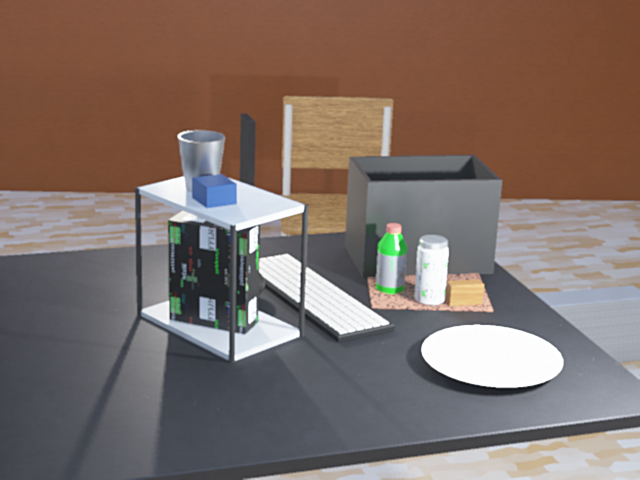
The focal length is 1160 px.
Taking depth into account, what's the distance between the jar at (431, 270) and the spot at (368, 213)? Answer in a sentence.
Measured in 3D, the distance from the jar at (431, 270) to the spot at (368, 213) is 21 cm.
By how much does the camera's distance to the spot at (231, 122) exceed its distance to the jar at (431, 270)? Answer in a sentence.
The depth of the spot at (231, 122) minus the depth of the jar at (431, 270) comes out to 351 cm.
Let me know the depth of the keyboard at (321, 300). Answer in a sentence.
The keyboard at (321, 300) appears at a camera distance of 239 cm.
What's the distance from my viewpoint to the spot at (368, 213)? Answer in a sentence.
Along the camera's viewing axis, the spot at (368, 213) is 251 cm out.
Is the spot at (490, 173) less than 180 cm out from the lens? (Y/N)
N.
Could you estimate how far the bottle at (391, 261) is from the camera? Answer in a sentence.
The image puts the bottle at (391, 261) at a depth of 245 cm.
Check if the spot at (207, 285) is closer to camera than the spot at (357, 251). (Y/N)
Y.
